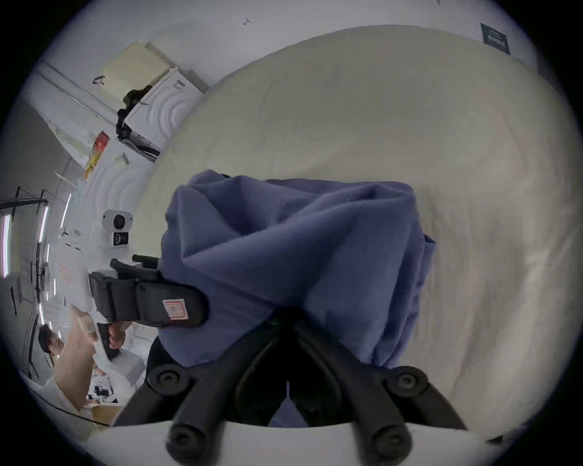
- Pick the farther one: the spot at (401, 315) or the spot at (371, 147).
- The spot at (371, 147).
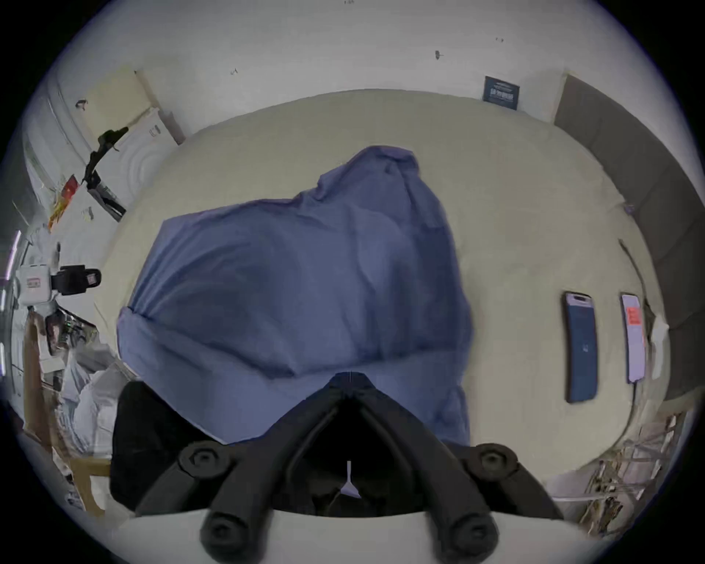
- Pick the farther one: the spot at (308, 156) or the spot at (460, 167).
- The spot at (308, 156).
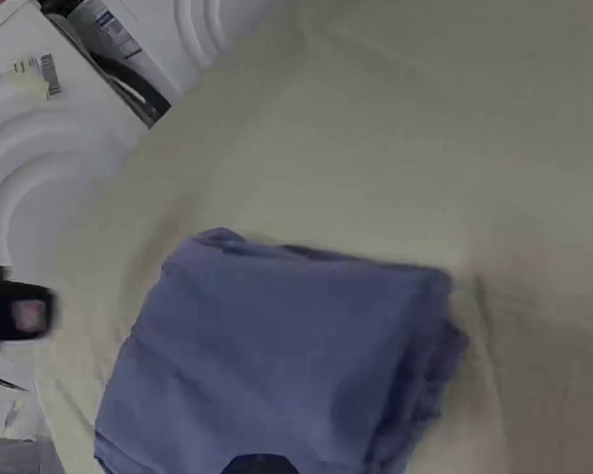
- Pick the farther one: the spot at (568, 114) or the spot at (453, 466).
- The spot at (568, 114).
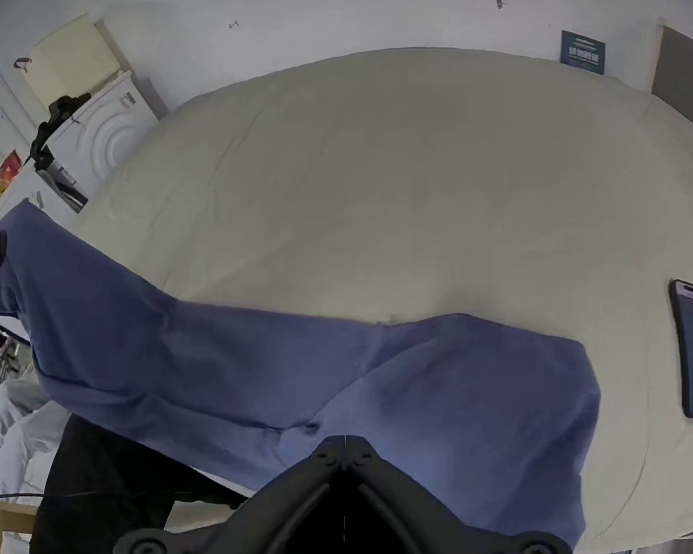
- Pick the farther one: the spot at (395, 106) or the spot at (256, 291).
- The spot at (395, 106).
